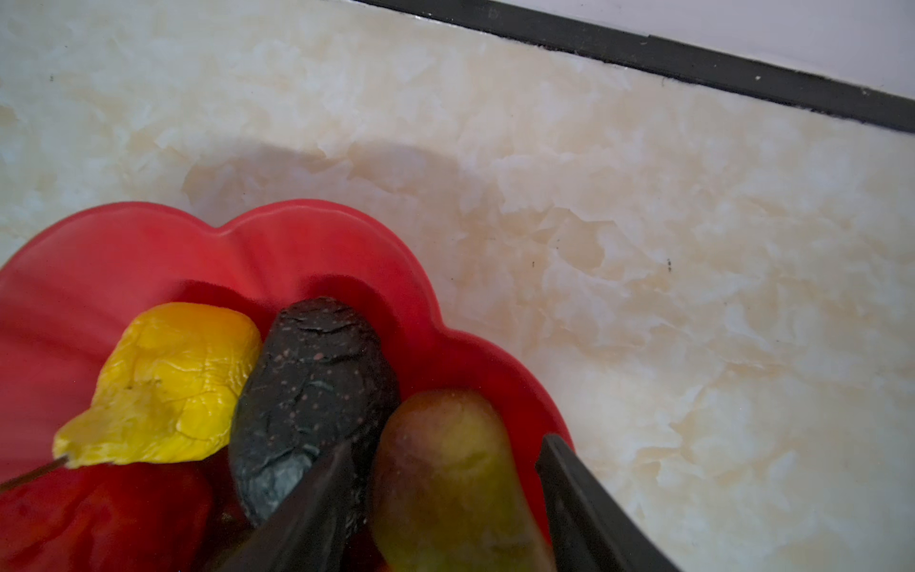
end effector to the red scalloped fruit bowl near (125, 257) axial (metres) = 0.04
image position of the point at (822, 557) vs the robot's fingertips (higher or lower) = lower
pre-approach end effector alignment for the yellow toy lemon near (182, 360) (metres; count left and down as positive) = (0.09, -0.01)
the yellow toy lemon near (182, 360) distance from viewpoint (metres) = 0.11
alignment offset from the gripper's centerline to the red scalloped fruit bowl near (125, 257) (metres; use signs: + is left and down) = (0.12, -0.04)
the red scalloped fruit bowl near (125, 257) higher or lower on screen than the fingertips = higher
